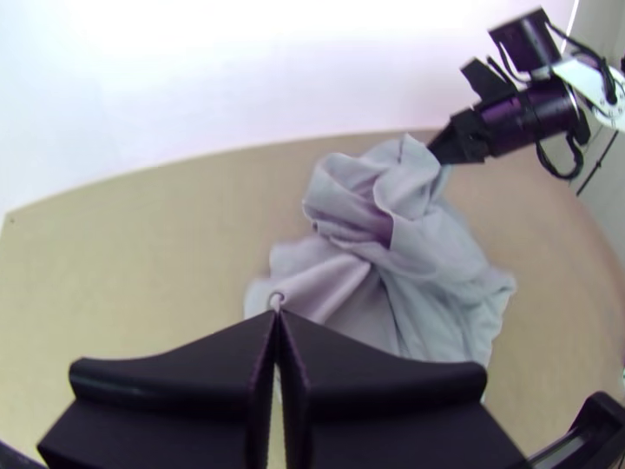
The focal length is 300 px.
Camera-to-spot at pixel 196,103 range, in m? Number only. 0.366
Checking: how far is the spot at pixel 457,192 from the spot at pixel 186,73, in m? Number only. 0.443
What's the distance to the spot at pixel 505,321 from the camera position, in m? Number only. 0.313
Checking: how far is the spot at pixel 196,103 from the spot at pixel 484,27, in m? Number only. 0.607
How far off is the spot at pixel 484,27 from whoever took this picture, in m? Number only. 0.448
